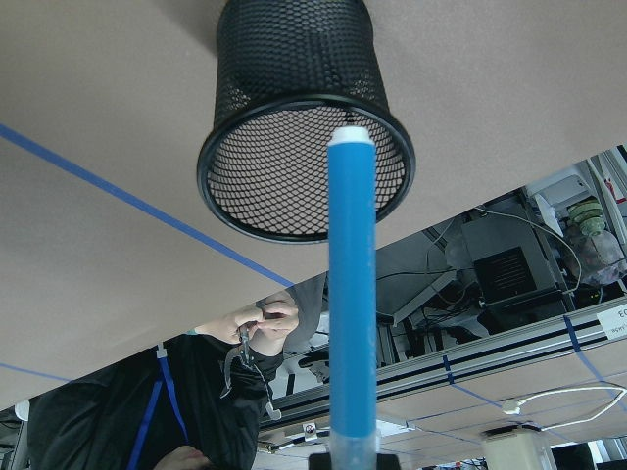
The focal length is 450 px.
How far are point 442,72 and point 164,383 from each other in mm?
876

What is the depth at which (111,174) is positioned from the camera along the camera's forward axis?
12.26 inches

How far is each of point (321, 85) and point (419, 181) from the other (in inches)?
7.58

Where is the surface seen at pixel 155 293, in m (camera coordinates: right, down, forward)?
(-0.159, 0.060, 0.454)

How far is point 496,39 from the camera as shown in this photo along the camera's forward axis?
248mm

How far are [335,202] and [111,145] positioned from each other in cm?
22.7

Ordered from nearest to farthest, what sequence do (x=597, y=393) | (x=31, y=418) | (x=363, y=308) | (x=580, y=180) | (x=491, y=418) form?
1. (x=363, y=308)
2. (x=31, y=418)
3. (x=597, y=393)
4. (x=491, y=418)
5. (x=580, y=180)

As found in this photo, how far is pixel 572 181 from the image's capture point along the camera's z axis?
1.315 m

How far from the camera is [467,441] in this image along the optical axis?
1496mm

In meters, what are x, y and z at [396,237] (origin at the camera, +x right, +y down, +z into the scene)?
(0.073, 0.004, 0.397)

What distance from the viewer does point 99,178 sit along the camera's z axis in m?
0.314

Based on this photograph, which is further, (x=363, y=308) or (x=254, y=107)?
(x=254, y=107)

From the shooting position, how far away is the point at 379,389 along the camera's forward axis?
38.76 inches

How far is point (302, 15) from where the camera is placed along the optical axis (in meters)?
0.191

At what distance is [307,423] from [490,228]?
2.685 ft

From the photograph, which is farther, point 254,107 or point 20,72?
point 20,72

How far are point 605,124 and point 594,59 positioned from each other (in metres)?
0.063

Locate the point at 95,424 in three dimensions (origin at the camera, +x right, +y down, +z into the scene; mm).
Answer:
(-391, 343, 809)

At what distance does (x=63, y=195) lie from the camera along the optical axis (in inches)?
12.80

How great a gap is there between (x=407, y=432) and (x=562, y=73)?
3.992 feet

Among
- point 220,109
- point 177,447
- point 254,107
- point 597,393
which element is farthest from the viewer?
point 597,393

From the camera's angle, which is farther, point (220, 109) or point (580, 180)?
point (580, 180)

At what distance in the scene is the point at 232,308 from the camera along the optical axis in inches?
19.46
